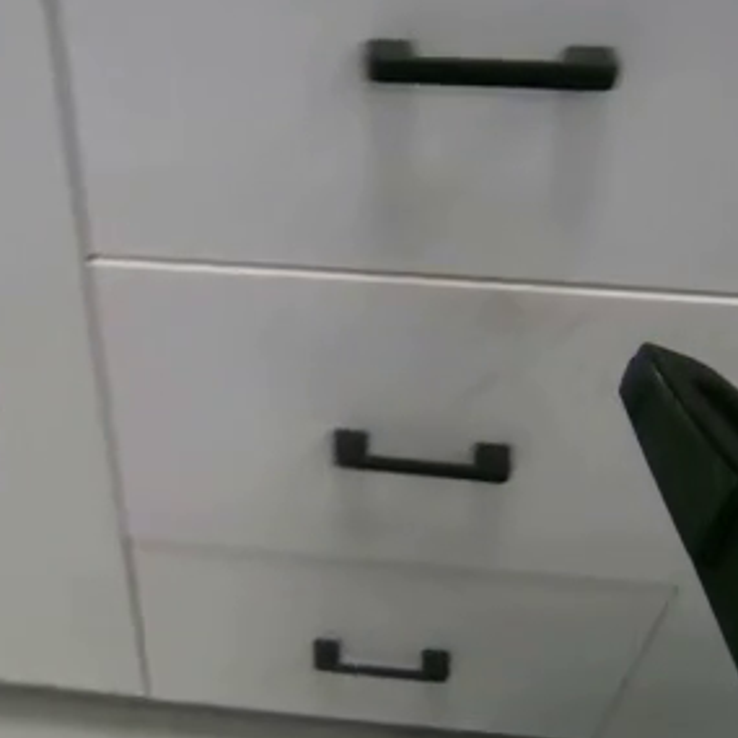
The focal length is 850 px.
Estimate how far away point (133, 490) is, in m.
0.547
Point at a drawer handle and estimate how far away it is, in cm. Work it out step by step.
Pixel: (583, 71)
Endpoints: (363, 60), (616, 70)
Apparent size = sqrt((616 - 363)^2 + (70 - 60)^2) = 253 px
Real size ≈ 10.3 cm
Distance from the camera = focal length * real size / apparent size = 850 * 10.3 / 253 = 34.6 cm
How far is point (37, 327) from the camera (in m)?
0.469
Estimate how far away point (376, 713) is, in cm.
69.5
